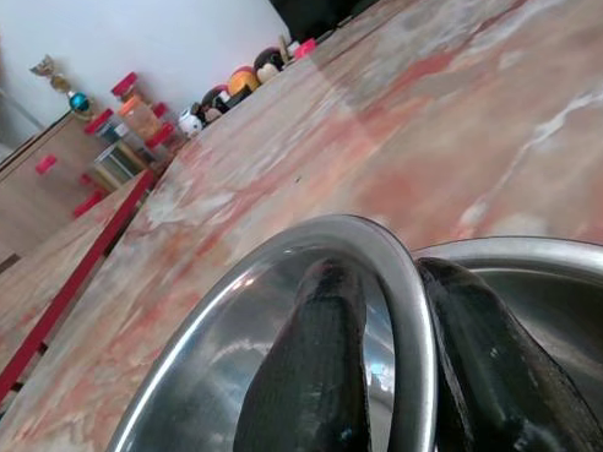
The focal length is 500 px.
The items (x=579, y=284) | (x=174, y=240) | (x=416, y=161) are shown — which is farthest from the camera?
(x=174, y=240)

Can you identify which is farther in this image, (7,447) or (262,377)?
(7,447)

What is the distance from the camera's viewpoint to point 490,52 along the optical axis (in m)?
0.351

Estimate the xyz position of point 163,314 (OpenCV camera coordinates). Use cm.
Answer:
(-11.0, 7.1, 40.1)

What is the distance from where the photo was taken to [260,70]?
1504 mm

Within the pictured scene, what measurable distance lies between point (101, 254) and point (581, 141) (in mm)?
746

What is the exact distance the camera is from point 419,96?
378 mm

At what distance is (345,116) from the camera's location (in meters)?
0.455

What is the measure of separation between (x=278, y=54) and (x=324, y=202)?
1258 millimetres

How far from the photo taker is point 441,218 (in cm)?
24.6

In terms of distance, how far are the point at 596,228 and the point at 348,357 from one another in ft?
0.503

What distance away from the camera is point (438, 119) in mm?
329

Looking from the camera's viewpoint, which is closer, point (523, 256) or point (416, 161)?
point (523, 256)

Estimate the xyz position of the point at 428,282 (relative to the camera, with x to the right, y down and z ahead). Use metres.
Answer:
(0.022, 0.010, 0.086)

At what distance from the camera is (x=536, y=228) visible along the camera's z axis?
0.652ft

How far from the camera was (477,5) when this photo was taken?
44.0cm

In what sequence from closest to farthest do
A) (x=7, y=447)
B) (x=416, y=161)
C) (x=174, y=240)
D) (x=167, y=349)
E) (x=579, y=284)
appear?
1. (x=579, y=284)
2. (x=167, y=349)
3. (x=416, y=161)
4. (x=7, y=447)
5. (x=174, y=240)

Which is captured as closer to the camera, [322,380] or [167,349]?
[322,380]

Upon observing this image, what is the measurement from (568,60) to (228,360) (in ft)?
0.833

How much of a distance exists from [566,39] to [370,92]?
0.192 meters

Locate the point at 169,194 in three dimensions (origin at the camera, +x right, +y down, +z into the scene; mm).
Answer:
(-183, -44, 703)

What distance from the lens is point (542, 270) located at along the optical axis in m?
0.145

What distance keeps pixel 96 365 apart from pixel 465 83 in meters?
0.365
